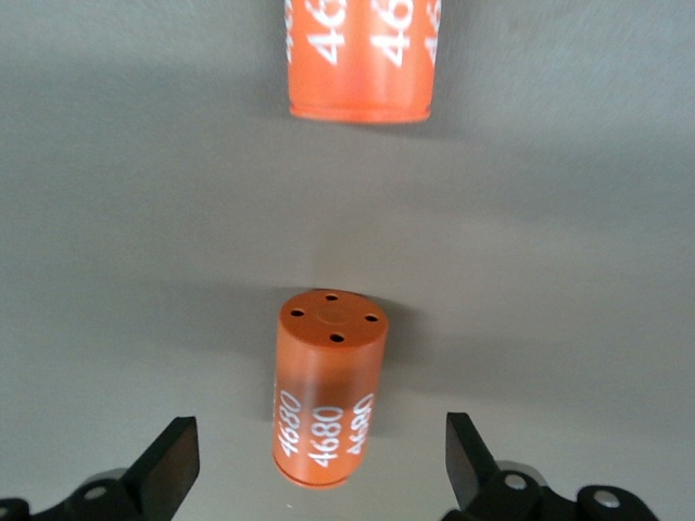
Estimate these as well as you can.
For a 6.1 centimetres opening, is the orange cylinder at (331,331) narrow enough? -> Yep
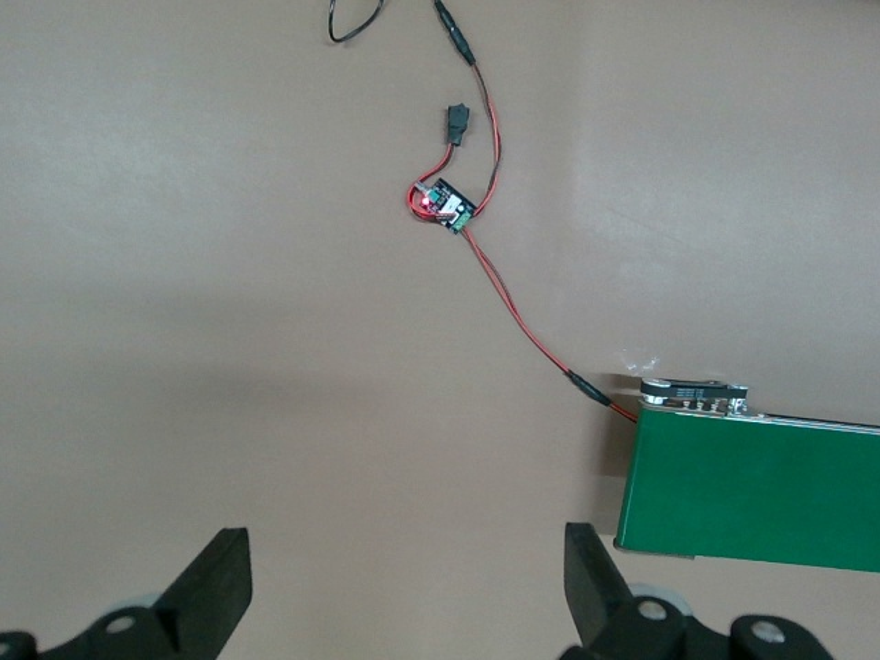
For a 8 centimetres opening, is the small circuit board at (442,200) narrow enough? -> Yep
